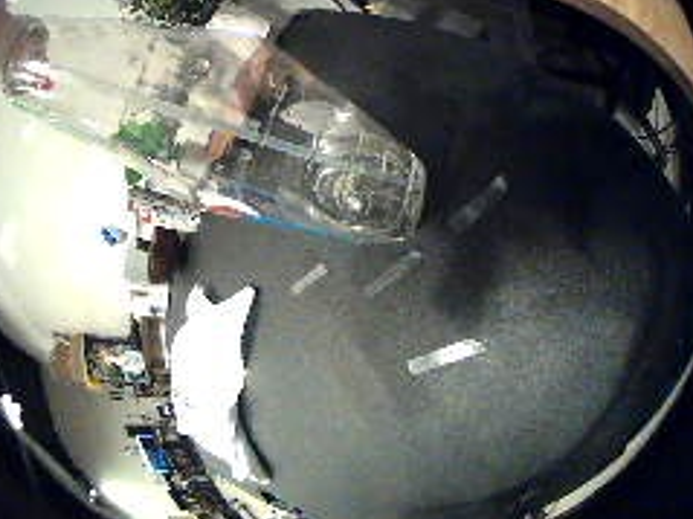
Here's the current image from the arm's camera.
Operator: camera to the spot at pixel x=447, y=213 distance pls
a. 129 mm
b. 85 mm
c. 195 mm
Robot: a. 129 mm
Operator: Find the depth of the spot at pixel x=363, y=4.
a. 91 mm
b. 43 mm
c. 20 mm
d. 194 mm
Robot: d. 194 mm
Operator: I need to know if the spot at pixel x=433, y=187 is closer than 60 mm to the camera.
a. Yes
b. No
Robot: b. No
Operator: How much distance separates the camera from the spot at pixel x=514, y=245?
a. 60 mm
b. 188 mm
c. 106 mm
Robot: c. 106 mm
